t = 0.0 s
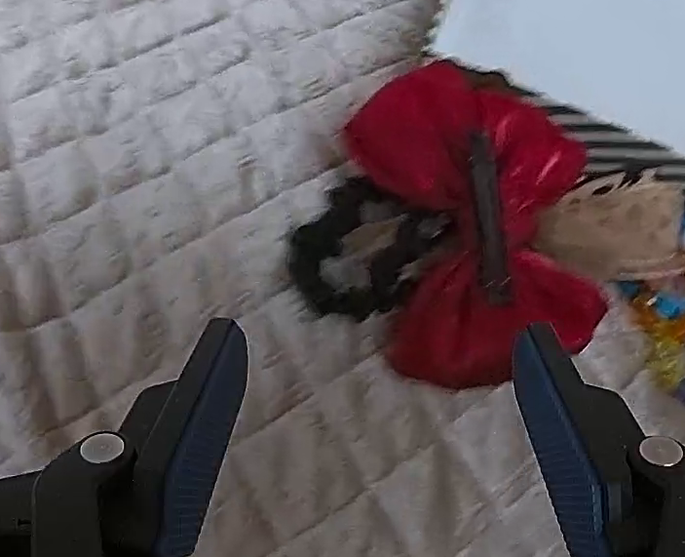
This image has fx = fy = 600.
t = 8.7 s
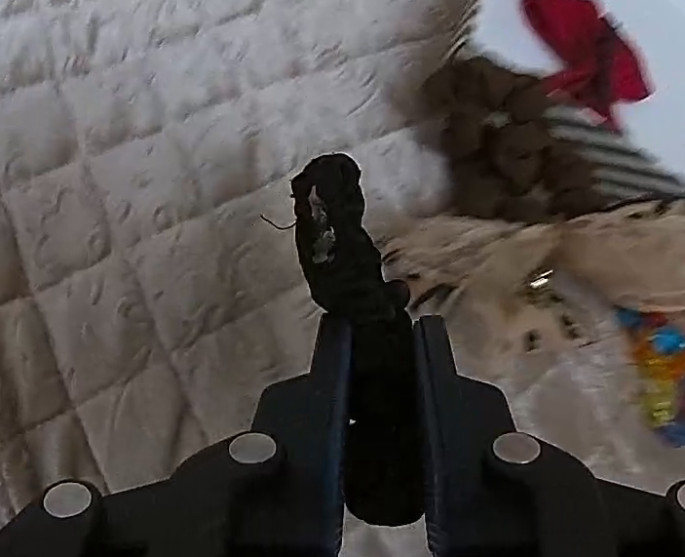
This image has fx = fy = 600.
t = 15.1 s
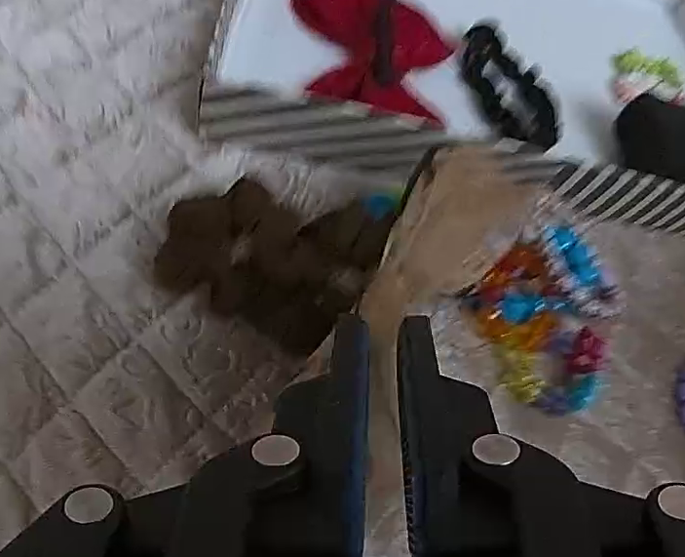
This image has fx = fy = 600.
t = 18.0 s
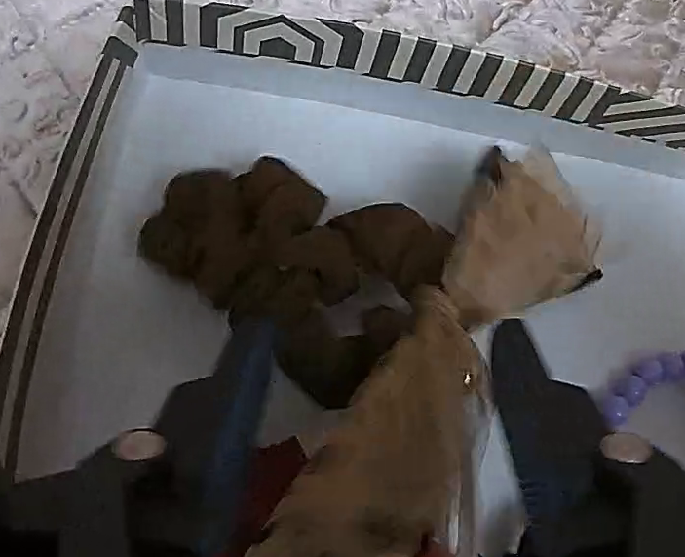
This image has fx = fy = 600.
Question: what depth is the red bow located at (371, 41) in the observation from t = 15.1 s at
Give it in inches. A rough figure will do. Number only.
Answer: 10

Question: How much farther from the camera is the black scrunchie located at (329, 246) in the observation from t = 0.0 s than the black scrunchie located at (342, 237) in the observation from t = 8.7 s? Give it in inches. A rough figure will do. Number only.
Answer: 3

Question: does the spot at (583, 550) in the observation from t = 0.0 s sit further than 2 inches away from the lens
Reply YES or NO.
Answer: YES

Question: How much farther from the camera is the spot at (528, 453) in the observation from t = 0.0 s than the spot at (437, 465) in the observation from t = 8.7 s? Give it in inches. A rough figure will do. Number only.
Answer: 4

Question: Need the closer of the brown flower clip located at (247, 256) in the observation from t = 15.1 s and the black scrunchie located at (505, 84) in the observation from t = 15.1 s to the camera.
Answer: brown flower clip

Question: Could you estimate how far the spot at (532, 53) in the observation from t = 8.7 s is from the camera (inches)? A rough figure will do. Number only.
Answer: 10

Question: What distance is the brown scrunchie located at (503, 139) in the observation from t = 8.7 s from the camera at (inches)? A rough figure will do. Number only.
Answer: 8

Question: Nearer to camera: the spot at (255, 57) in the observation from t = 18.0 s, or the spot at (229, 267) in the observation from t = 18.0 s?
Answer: spot at (229, 267) in the observation from t = 18.0 s

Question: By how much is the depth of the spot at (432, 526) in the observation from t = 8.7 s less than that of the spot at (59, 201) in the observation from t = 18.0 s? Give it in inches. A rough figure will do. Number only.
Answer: 2

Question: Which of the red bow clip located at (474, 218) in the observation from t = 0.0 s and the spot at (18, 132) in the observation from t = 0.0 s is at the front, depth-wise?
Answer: red bow clip located at (474, 218) in the observation from t = 0.0 s

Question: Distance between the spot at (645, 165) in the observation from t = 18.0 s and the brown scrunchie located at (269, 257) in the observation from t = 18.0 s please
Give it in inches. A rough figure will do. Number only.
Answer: 6

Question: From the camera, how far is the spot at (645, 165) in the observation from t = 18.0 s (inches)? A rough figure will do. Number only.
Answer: 8

